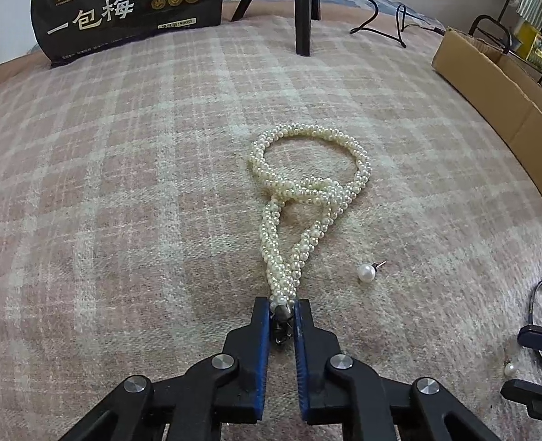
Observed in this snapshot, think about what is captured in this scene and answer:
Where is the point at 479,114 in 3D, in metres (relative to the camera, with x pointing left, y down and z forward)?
(-0.238, -0.126, 0.243)

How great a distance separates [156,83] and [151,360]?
20.8 centimetres

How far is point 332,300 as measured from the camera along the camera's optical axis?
124 millimetres

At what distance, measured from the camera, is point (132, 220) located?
0.14 meters

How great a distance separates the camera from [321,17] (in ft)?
1.09

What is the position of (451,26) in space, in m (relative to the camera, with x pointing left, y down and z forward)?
(-1.295, -1.453, 1.380)

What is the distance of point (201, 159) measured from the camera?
162 mm

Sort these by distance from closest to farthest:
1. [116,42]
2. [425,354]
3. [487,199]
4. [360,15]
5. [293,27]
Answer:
[425,354] → [487,199] → [116,42] → [293,27] → [360,15]

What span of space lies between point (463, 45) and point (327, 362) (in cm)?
34.9

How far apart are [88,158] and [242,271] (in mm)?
130

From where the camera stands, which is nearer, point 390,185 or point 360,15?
point 390,185

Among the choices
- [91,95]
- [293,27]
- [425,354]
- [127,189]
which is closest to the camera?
[425,354]

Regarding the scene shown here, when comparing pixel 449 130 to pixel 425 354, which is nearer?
pixel 425 354

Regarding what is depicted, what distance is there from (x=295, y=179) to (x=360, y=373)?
0.370 feet

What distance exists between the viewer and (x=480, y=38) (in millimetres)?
1370

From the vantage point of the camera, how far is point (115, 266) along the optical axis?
0.401 feet

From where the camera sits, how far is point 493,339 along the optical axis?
0.378 feet

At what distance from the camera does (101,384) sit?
93 millimetres

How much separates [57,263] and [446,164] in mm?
265

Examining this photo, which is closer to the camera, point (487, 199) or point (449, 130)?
point (487, 199)

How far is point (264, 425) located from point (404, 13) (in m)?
0.81

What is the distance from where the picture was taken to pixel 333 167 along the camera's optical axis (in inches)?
6.61

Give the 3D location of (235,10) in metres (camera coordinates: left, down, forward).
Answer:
(0.054, -0.304, 0.324)
